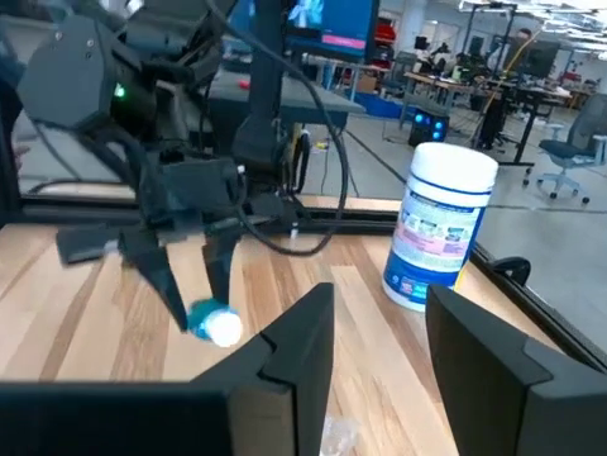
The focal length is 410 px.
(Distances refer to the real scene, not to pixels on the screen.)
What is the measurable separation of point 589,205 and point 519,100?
4.882 feet

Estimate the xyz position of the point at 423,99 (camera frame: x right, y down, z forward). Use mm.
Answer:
(1601, -1713, 5371)

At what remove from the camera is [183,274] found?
568mm

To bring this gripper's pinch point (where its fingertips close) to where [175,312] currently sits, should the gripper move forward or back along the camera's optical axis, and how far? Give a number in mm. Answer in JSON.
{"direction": "forward", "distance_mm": 236}

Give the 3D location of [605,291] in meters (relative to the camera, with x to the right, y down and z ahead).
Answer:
(2.005, 0.425, 2.544)

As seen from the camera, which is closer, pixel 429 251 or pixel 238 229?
pixel 238 229

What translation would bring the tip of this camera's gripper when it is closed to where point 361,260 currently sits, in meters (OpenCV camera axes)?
(0.075, 0.034, 0.560)

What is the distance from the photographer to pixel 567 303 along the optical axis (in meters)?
2.359

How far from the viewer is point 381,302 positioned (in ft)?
1.856

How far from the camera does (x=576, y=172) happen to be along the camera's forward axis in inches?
207.60

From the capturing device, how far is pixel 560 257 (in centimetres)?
291.5

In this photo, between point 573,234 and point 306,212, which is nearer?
point 306,212

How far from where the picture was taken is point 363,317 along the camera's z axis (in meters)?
0.531

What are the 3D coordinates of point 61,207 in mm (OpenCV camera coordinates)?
(-366, -32, 658)

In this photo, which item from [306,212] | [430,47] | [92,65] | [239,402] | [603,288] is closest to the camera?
[239,402]

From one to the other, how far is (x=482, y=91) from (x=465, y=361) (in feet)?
18.200

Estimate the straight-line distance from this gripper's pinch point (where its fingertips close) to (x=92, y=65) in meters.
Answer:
0.274

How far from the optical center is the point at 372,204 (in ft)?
2.839

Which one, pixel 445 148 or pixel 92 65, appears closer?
pixel 92 65

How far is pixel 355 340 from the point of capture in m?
0.488

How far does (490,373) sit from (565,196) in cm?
517.8

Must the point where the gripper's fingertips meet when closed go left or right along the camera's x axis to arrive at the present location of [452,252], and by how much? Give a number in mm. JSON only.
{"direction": "right", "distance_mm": 169}

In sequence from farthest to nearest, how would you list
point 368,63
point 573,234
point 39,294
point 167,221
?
point 573,234 → point 368,63 → point 39,294 → point 167,221

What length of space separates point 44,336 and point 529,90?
5.379 metres

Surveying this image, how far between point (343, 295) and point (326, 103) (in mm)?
750

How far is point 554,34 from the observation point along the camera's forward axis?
4.872m

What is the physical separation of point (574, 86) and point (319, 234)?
5.711m
